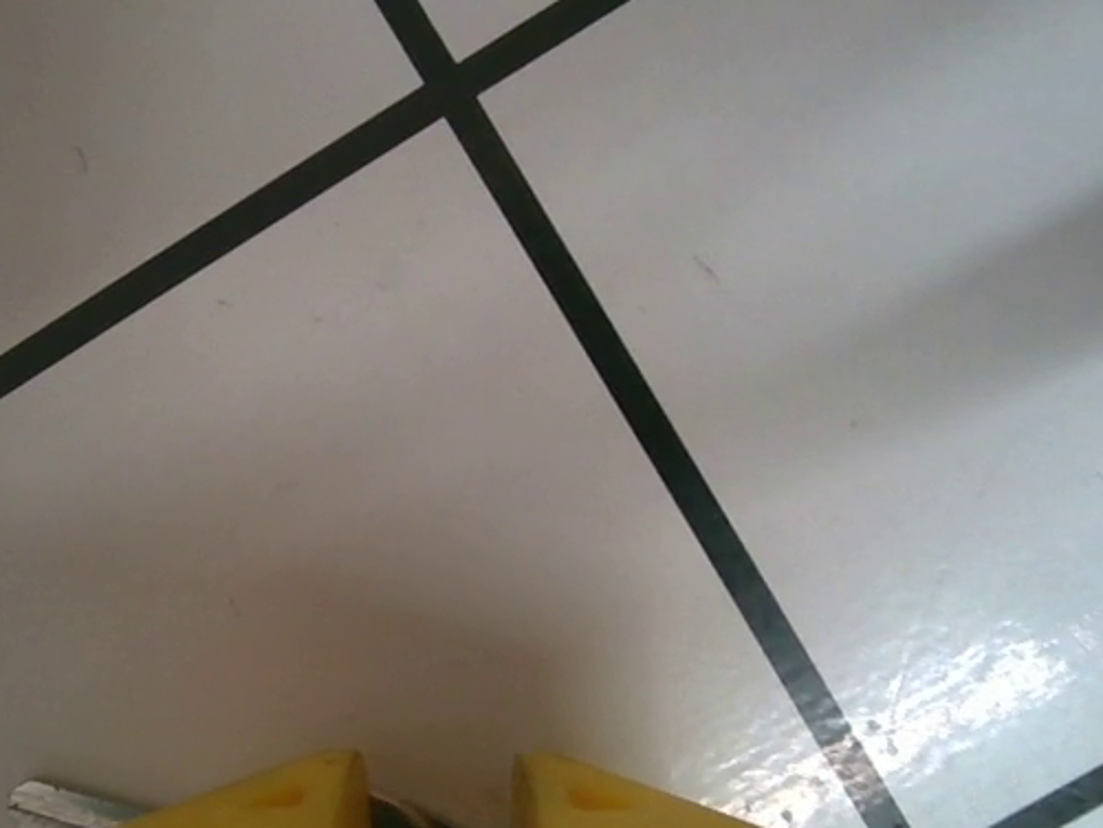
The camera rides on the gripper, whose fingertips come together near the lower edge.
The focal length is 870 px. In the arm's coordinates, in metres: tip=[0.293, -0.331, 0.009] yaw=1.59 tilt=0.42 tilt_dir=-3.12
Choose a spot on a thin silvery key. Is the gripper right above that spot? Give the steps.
Thin silvery key: at (53, 802)
Going straight down, the gripper lands at: (435, 785)
Error right in the picture ≈ -0.043 m
Error up in the picture ≈ -0.002 m
Picture right, in the arm's axes = (cos(yaw), sin(yaw)) = (cos(1.59), sin(1.59)) = (-0.019, 1.000)
Picture up, in the arm's axes = (-sin(yaw), cos(yaw)) = (-1.000, -0.019)
Move = error right * picture right + error up * picture up = -0.043 * (-0.019, 1.000) + (-0.002) * (-1.000, -0.019) = (0.003, -0.043) m
New position = tip + move = (0.293, -0.331) + (0.003, -0.043) = (0.296, -0.374) m
Distance to move = sqrt(0.003^2 + (-0.043)^2) = 0.043 m
Lined up (within 0.02 m)? 0.043 >= 0.02, so no
